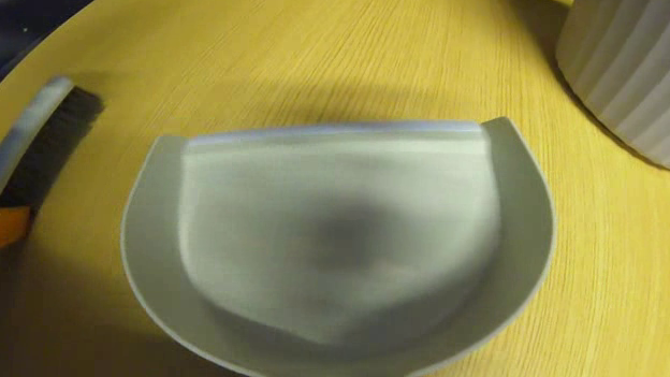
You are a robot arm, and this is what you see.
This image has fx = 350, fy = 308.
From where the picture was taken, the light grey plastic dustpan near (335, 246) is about 16.4 centimeters away.
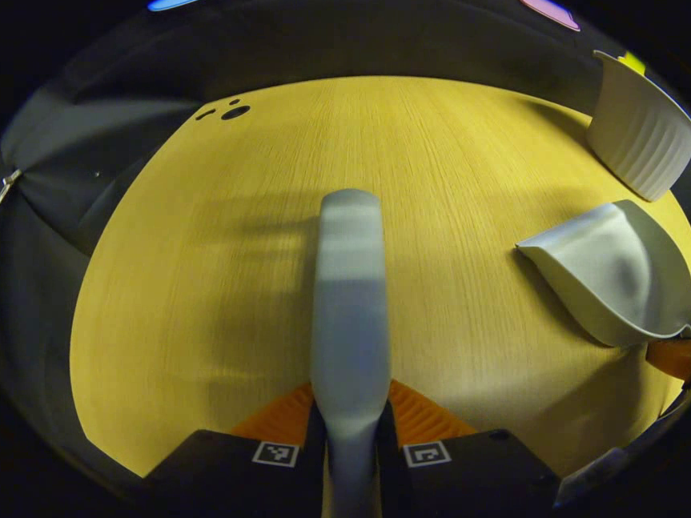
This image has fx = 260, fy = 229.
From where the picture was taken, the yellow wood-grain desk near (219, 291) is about 18.6 centimeters away.
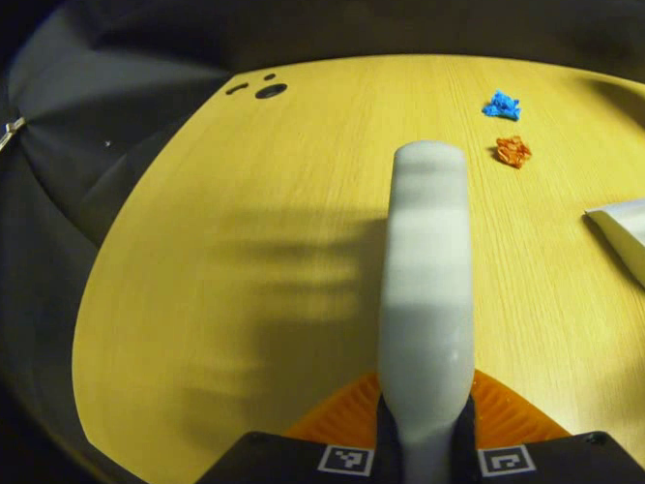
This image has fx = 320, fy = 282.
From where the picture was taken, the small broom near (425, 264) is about 11.1 centimeters away.
